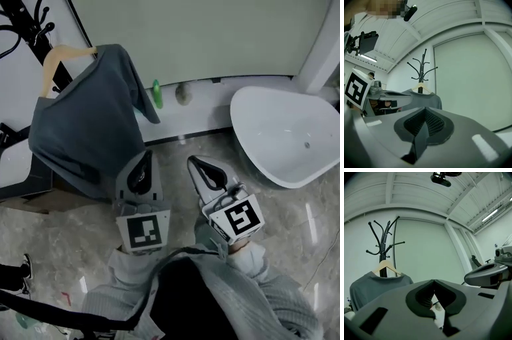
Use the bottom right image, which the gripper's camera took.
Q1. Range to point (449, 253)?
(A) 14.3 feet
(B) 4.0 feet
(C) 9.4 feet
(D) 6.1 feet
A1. B

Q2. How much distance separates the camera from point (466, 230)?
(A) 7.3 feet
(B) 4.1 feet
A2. A

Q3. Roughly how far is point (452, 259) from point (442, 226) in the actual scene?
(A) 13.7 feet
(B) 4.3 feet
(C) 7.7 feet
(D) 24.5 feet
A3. B

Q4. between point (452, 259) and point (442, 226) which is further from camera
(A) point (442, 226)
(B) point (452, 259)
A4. A

